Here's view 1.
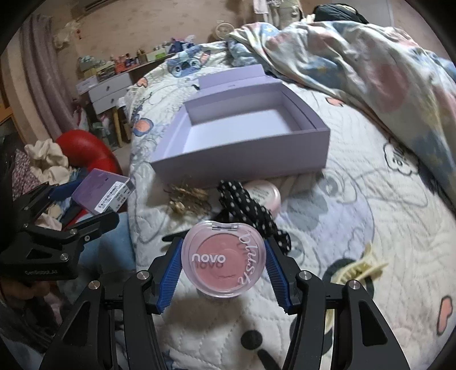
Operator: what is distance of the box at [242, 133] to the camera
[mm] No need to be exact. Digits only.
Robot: 295
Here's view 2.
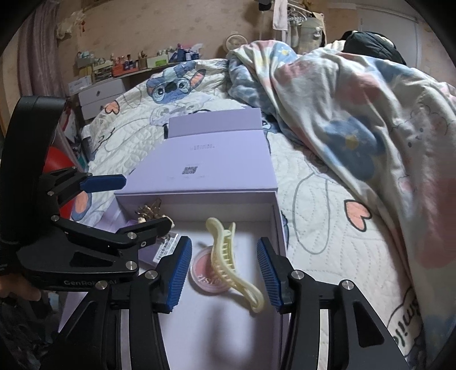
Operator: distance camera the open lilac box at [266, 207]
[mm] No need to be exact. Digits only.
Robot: 204
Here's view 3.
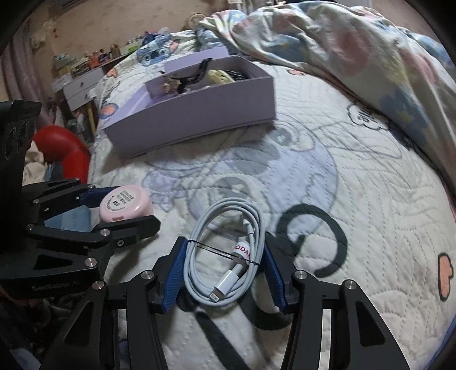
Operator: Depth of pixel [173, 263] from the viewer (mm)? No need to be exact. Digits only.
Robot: 88
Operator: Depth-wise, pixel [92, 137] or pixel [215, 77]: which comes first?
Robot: pixel [215, 77]
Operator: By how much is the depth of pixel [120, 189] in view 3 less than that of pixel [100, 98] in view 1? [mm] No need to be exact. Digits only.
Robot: 915
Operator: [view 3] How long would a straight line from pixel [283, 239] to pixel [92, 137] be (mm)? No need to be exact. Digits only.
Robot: 1855
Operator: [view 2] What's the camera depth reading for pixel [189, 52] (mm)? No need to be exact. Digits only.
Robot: 1078
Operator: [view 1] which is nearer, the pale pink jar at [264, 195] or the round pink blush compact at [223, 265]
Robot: round pink blush compact
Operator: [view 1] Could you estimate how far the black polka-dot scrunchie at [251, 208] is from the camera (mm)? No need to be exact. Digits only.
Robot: 163
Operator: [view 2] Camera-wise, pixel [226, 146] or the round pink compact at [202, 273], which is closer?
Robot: round pink compact at [202, 273]
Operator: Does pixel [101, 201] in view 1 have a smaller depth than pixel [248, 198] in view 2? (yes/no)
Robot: yes
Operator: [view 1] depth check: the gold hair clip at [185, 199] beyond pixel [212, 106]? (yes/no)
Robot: no
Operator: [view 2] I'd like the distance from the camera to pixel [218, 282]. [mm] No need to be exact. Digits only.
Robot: 167
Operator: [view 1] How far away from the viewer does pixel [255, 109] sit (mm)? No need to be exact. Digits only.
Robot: 352
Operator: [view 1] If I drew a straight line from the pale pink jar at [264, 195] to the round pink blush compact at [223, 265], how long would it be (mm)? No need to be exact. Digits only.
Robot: 107
